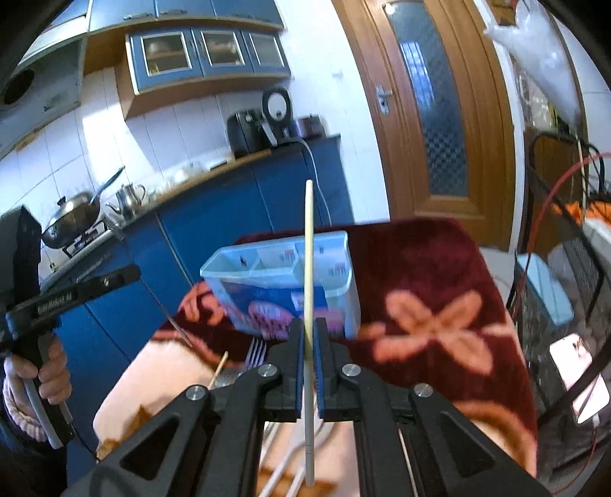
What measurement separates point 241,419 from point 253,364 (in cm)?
23.2

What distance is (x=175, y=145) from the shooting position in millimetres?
1064

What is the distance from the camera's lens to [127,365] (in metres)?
0.60

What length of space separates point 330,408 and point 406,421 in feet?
0.09

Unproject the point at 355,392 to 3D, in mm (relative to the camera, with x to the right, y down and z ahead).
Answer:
(17, 44, 71)

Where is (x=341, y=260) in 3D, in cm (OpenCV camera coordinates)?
(4.2, -0.6, 27.9)

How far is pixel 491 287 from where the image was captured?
25.4 centimetres

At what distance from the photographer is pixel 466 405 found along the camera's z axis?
15.1 cm

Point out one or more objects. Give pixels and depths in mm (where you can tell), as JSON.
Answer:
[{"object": "small steel jug", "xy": [128, 197], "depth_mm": 850}, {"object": "dark red floral plush cloth", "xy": [420, 268], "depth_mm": 341}, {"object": "lid", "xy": [74, 203]}]

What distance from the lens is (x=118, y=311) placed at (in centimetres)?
58.4

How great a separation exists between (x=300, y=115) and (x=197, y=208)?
1150 millimetres

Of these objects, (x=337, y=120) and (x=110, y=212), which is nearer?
(x=110, y=212)

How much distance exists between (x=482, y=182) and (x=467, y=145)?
0.23 metres

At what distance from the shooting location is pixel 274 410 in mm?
66

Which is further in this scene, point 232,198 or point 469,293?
point 232,198

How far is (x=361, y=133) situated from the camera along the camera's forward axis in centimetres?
130.3

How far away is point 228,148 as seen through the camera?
4.392 feet

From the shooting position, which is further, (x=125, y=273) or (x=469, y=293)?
(x=469, y=293)
